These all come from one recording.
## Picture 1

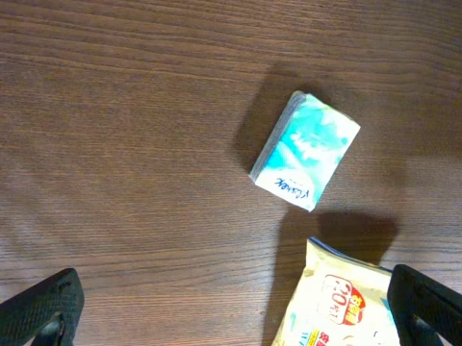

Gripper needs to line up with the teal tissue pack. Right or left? right
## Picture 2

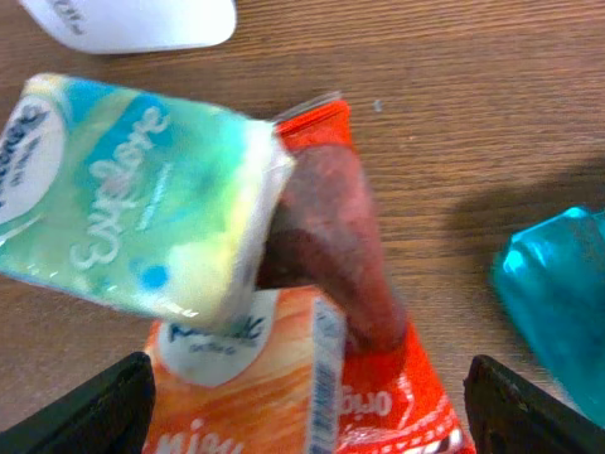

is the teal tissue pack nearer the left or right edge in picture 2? left
